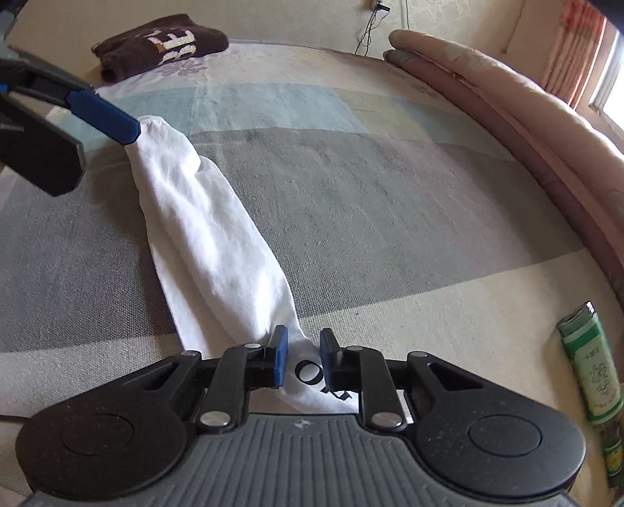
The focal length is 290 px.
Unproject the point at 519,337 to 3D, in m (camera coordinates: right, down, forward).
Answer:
(0.195, 0.062, 0.201)

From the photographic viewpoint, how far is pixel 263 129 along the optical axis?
1.045ft

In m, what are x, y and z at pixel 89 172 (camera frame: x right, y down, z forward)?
(-0.219, -0.098, 0.230)

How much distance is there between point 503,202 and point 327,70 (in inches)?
18.59

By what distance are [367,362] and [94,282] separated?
0.598 ft

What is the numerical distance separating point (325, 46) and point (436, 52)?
0.848m

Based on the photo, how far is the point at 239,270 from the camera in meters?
0.160

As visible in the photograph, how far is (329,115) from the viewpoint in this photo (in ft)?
1.232

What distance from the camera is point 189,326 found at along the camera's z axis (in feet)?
0.475

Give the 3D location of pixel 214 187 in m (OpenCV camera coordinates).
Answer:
(-0.064, -0.059, 0.202)

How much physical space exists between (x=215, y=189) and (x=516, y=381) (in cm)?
28.2

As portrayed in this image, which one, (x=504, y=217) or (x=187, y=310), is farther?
(x=504, y=217)

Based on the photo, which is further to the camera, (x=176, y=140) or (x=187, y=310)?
(x=176, y=140)

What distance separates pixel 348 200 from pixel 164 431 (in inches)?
9.54

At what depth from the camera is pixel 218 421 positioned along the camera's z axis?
5.7 cm

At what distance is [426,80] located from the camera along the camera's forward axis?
0.701m

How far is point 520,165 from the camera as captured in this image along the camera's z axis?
47.5cm

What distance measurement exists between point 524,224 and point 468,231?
14.6 cm

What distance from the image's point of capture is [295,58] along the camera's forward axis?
58.8 centimetres

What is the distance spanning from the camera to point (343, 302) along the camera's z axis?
192mm

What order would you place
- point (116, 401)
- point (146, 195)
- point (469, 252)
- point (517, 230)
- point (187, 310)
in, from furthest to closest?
point (517, 230), point (469, 252), point (146, 195), point (187, 310), point (116, 401)

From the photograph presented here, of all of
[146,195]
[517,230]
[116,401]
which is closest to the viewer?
[116,401]

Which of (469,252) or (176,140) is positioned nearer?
(176,140)
